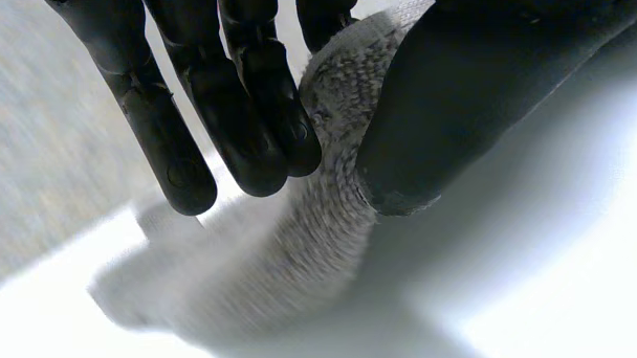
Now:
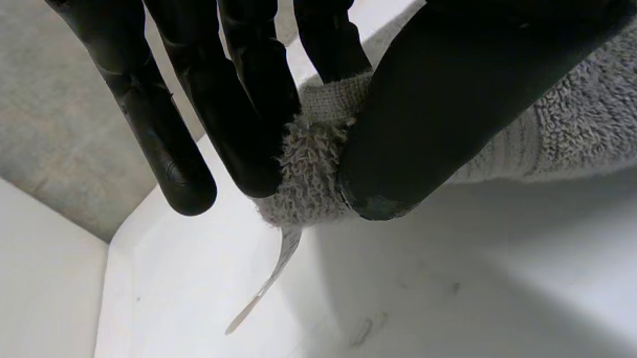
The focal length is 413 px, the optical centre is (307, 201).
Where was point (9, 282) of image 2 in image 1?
out of view
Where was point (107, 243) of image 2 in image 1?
out of view
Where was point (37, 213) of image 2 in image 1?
out of view
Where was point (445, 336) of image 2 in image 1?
out of view
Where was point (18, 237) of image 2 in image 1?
out of view
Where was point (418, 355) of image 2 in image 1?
out of view
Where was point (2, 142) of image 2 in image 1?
out of view
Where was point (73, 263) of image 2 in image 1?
out of view
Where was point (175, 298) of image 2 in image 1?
out of view
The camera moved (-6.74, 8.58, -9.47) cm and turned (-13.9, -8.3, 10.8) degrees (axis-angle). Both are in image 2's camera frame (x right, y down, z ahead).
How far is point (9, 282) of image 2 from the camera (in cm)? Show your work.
Match in image 1: out of view, so can't triangulate
Estimated depth ≈ 45.2 cm
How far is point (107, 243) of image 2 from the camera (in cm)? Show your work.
Match in image 1: out of view, so can't triangulate
Estimated depth ≈ 72.4 cm
